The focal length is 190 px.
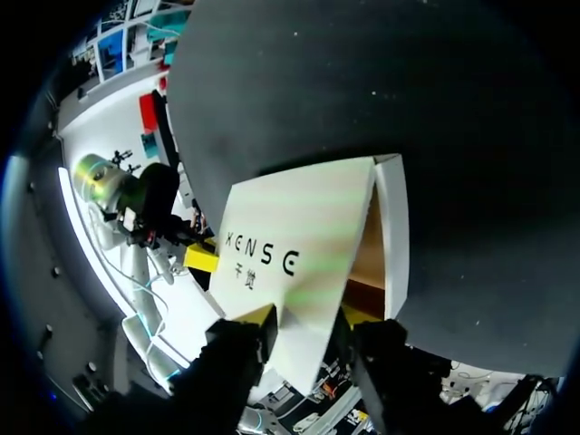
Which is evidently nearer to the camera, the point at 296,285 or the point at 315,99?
the point at 296,285

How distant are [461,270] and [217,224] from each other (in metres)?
0.639

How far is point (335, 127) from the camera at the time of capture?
0.441ft

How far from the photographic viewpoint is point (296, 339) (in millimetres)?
98

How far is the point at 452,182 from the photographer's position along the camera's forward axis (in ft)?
0.299

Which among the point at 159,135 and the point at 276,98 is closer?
the point at 276,98

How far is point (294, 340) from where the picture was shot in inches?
3.89

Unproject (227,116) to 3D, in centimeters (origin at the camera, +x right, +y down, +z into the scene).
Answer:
(-11.6, -17.7, 23.3)

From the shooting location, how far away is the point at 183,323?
282.4 cm

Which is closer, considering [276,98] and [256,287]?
[256,287]

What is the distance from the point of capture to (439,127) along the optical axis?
0.080 meters

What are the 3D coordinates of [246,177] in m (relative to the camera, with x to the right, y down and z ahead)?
(-0.088, -0.086, 0.279)

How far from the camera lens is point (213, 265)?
0.199 meters

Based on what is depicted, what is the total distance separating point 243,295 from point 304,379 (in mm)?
87

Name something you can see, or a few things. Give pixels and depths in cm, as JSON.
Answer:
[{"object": "lid", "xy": [290, 245], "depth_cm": 11.7}]

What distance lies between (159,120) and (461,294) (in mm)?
1548

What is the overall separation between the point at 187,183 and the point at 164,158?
4.546 ft

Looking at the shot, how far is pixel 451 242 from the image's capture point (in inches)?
4.29
